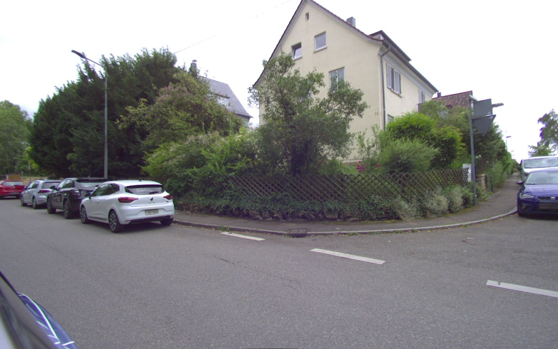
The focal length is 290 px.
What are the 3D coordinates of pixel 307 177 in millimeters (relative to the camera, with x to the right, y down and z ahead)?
(1024, 122, 9010)

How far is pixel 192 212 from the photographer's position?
11.1 meters

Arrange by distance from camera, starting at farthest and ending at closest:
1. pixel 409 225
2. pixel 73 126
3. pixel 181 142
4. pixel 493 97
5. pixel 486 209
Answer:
pixel 73 126
pixel 181 142
pixel 493 97
pixel 486 209
pixel 409 225

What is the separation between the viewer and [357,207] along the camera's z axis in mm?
8855

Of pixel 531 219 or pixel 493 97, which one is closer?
pixel 531 219

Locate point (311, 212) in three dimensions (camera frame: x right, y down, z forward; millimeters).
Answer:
(1136, 1151, 8851)

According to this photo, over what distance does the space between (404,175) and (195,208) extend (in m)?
7.88

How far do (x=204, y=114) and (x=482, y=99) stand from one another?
11.7m

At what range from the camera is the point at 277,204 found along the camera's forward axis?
917 centimetres

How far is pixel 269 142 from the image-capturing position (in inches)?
381

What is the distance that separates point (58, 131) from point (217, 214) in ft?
51.4

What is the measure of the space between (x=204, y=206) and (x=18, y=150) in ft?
133

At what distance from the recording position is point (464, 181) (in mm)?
10916

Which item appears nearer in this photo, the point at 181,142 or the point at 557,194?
the point at 557,194

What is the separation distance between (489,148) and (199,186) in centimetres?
1441

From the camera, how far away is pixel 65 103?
18024 millimetres

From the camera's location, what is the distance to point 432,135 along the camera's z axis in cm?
1206

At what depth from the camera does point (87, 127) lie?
58.4 ft

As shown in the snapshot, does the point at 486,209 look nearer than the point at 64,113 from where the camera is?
Yes

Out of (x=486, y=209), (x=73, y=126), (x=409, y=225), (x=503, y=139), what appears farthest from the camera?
(x=73, y=126)

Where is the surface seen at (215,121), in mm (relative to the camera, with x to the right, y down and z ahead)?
(-2937, -2534, 14482)

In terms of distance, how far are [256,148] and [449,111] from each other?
9311 millimetres

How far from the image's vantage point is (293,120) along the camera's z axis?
867cm
